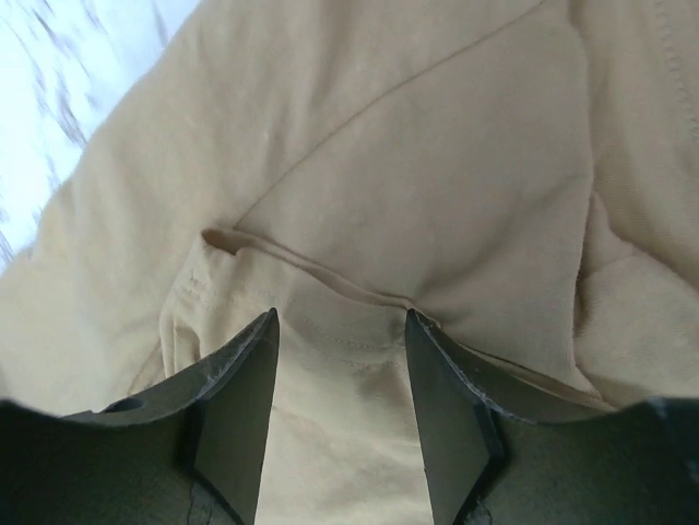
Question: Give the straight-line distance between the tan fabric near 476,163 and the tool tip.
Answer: 6.9 cm.

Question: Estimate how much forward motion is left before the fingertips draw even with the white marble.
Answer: 11.5 cm.

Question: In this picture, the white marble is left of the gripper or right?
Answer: Left.

